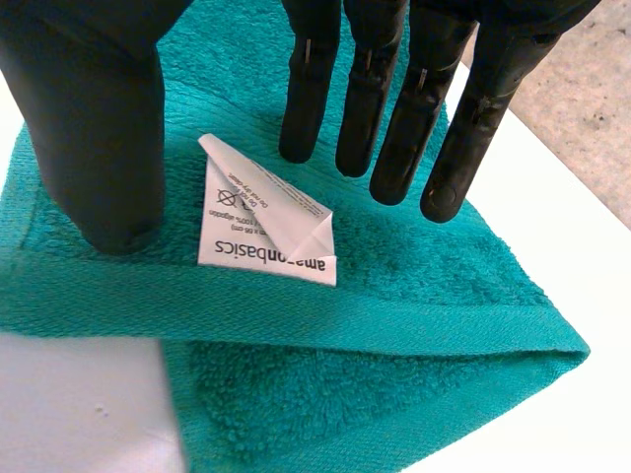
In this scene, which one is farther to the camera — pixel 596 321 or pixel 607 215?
pixel 607 215

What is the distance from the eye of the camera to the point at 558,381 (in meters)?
0.197

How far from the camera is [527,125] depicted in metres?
0.642

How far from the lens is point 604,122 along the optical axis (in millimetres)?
576

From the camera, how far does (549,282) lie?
0.874 feet

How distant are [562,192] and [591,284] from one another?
0.617 ft

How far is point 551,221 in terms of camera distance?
0.356 m

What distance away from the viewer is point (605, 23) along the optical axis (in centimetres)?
55.4

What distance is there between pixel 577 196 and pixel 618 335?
28.8cm

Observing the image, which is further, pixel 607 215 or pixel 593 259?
pixel 607 215

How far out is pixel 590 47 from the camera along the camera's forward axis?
570mm

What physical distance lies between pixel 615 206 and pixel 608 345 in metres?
0.441

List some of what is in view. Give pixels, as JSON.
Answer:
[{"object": "white label", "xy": [261, 232]}]

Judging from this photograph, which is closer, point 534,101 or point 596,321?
point 596,321

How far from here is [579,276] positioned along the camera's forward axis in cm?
30.5

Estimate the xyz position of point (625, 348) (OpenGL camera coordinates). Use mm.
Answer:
(217, -80, -266)

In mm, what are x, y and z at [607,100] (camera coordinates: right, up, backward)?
(437, 197, -568)

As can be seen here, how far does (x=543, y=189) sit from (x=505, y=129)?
0.405 ft
